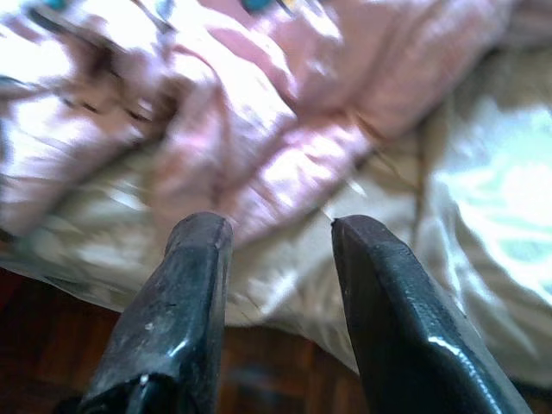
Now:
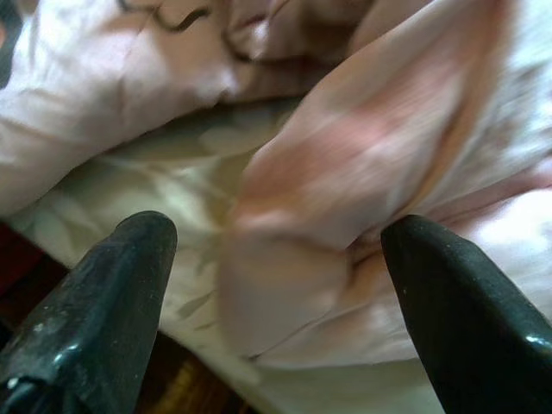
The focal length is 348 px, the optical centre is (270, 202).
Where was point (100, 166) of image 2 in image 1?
[73, 193]
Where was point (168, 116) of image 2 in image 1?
[108, 156]
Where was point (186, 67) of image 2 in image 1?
[113, 130]
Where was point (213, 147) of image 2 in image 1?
[136, 166]
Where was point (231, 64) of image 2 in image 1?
[135, 124]
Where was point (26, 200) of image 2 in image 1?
[30, 223]
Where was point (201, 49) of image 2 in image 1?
[118, 120]
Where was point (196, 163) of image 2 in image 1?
[128, 177]
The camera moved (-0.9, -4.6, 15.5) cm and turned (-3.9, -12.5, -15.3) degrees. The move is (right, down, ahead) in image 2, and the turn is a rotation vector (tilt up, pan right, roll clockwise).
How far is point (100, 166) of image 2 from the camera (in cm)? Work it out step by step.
In image 1: (73, 193)
Lens distortion: small
Corrected for the turn = (73, 193) rotated by (3.9, 12.5, 15.3) degrees = (173, 133)
Shift in x = 173 - 100 = 73 px
Pixels from centre = 173 - 270 = -97 px
Depth = (focal length * move right - pixels from centre * move ahead) / shift = (348 * (-0.9) - (-97) * 15.5) / 73 = (-313.2 - (-1503.5)) / 73 = 1190.3 / 73 = 16.3 cm
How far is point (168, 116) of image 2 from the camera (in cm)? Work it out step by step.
In image 1: (108, 156)
Lens distortion: small
Corrected for the turn = (108, 156) rotated by (3.9, 12.5, 15.3) degrees = (210, 106)
Shift in x = 210 - 168 = 42 px
Pixels from centre = 210 - 270 = -60 px
Depth = (focal length * move right - pixels from centre * move ahead) / shift = (348 * (-0.9) - (-60) * 15.5) / 42 = (-313.2 - (-930)) / 42 = 616.8 / 42 = 14.7 cm
